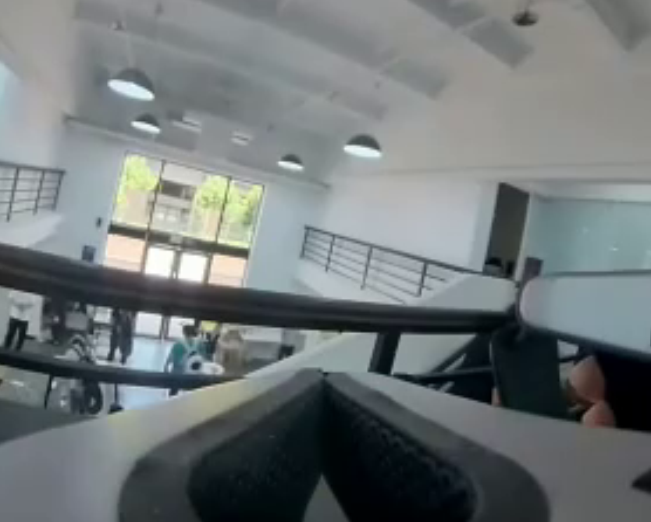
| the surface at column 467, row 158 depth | 482.6 cm |
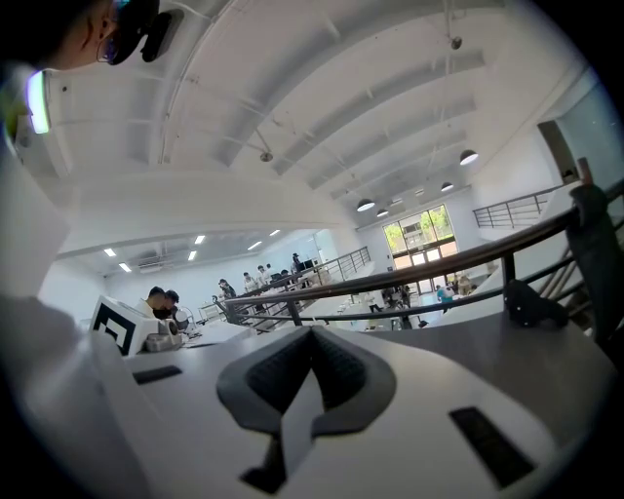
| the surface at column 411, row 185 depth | 533.8 cm |
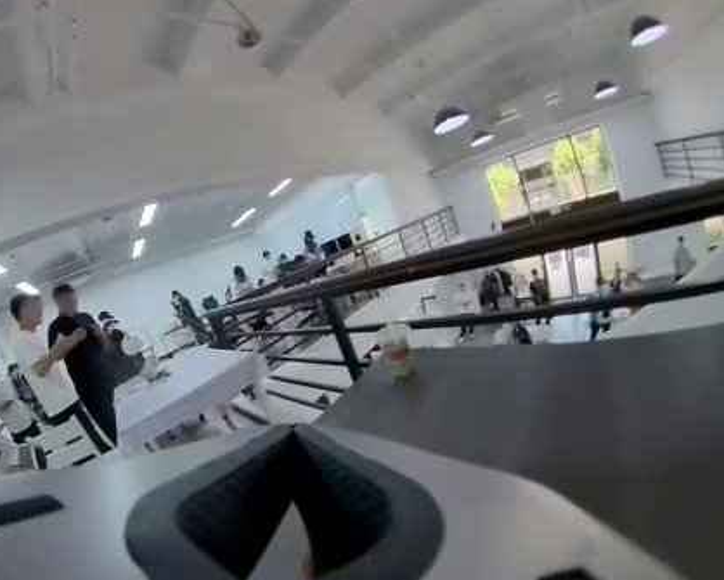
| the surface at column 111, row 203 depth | 148.2 cm |
